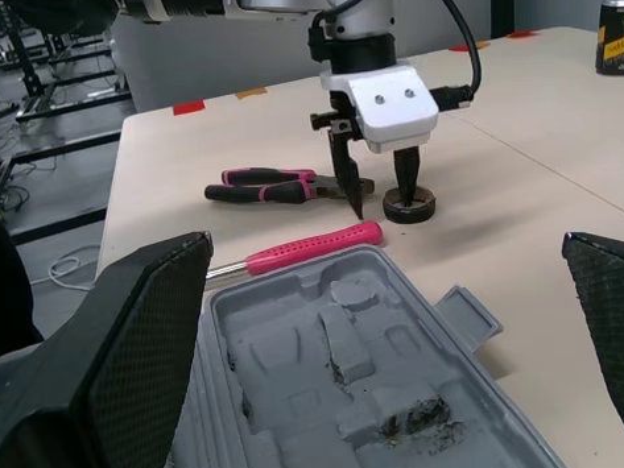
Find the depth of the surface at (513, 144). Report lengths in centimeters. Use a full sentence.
The z-distance from the camera to the surface at (513, 144) is 48.2 cm.
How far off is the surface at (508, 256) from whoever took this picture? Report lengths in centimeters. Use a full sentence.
In camera coordinates, the surface at (508, 256) has a depth of 33.8 cm.
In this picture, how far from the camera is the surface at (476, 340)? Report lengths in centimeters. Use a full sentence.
Along the camera's viewing axis, the surface at (476, 340) is 25.7 cm out.
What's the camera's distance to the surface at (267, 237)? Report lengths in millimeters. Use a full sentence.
The distance between the lens and the surface at (267, 237) is 416 mm.
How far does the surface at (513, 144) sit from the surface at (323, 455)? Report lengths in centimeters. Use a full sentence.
In the real scene, the surface at (323, 455) and the surface at (513, 144) are separated by 36.5 cm, point to point.
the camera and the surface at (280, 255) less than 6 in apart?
Nope
